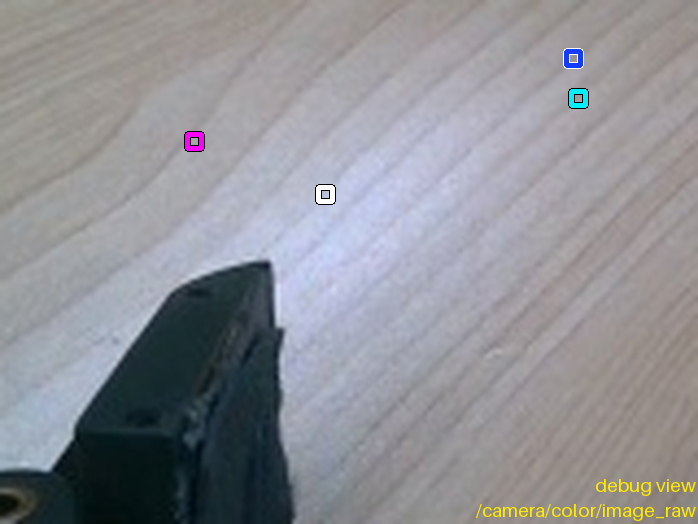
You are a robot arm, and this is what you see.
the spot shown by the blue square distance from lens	19 centimeters.
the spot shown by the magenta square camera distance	16 centimeters.
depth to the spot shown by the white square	16 centimeters.
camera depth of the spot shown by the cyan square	18 centimeters.
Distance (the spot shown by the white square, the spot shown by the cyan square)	6 centimeters.
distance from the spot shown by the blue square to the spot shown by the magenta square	8 centimeters.
